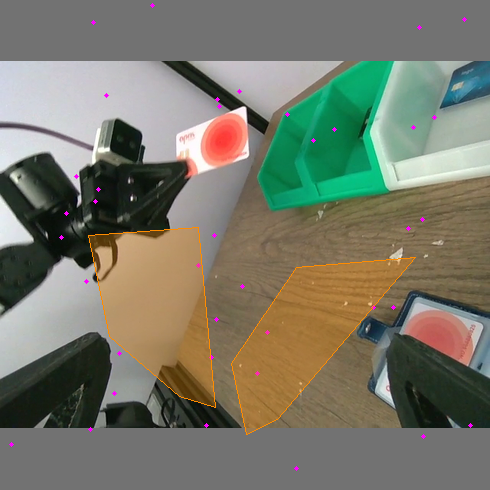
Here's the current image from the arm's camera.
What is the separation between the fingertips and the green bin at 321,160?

0.387 m

